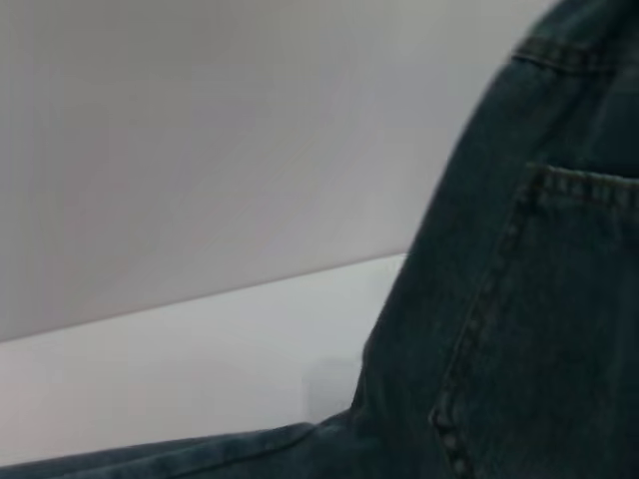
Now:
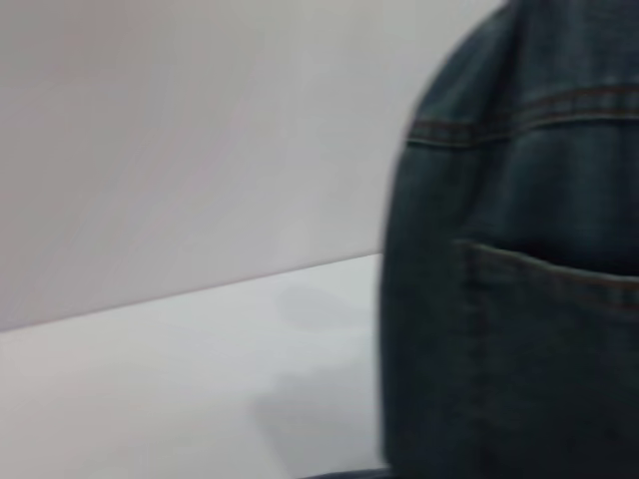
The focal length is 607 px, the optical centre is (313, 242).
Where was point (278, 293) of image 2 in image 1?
[353, 283]
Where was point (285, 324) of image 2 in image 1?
[363, 315]
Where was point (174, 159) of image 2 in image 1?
[256, 149]
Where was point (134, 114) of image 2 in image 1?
[220, 105]
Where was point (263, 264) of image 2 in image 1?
[337, 253]
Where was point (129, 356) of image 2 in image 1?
[216, 345]
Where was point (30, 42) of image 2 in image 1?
[126, 36]
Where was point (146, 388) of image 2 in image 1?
[236, 378]
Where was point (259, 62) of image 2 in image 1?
[340, 49]
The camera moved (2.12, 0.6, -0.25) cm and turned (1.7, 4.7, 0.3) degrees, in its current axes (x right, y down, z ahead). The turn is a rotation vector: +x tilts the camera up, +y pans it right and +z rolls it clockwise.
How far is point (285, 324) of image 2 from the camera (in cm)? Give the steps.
Match in image 1: (363, 315)
Lens distortion: small
Without the rotation = (363, 315) rotated by (-1.7, -4.7, -0.3) degrees = (314, 333)
Disparity in x = 314 - 285 = 29 px
Pixels from centre = 314 - 313 = 1 px
Depth = (focal length * move right - pixels from centre * move ahead) / disparity = (607 * 2.12 - 1 * (-0.25)) / 29 = (1286.84 - (-0.25)) / 29 = 1287.09 / 29 = 44.4 cm
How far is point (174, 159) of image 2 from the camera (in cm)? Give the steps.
Match in image 1: (256, 149)
Lens distortion: small
Without the rotation = (256, 149) rotated by (-1.7, -4.7, -0.3) degrees = (205, 167)
Disparity in x = 205 - 174 = 31 px
Pixels from centre = 205 - 313 = -108 px
Depth = (focal length * move right - pixels from centre * move ahead) / disparity = (607 * 2.12 - (-108) * (-0.25)) / 31 = (1286.84 - 27) / 31 = 1259.84 / 31 = 40.6 cm
